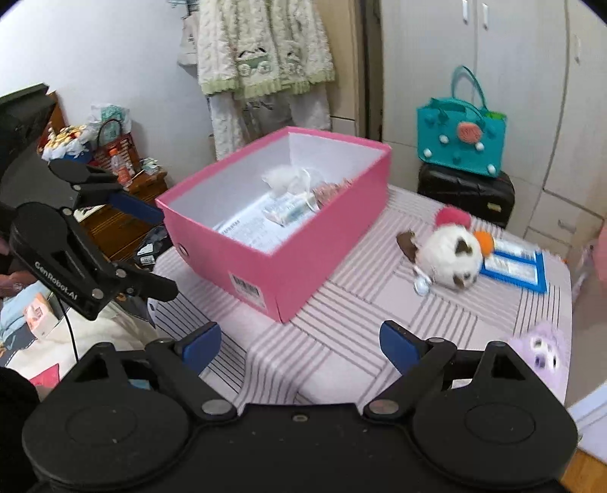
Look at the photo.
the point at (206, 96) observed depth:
840 millimeters
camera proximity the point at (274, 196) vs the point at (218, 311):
The point at (218, 311)
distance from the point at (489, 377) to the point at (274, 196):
485 millimeters
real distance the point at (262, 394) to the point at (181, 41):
1633 millimeters
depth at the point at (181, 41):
1056 millimeters
